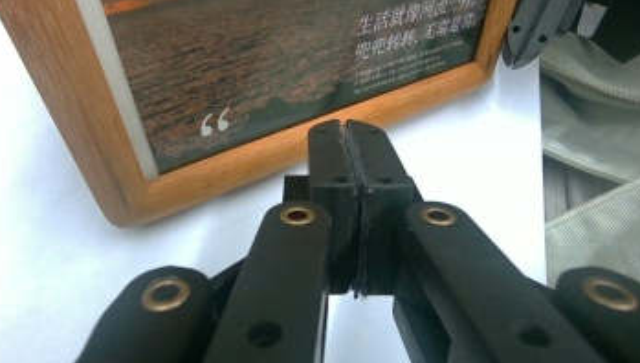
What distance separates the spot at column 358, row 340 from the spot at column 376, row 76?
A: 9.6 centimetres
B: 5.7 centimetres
A
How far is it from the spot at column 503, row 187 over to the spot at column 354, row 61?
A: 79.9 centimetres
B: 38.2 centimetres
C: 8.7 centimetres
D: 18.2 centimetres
C
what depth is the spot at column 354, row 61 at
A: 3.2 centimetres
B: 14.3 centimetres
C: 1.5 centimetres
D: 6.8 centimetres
B
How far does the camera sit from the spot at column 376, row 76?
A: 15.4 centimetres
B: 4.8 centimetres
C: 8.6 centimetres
A
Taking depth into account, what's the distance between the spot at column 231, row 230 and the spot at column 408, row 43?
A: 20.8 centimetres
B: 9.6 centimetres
B
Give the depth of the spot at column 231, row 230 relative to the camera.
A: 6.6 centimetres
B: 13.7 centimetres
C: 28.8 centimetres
B
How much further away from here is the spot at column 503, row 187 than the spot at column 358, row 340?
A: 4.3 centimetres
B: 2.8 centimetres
A
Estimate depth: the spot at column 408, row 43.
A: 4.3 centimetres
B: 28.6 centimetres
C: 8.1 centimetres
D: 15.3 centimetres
D
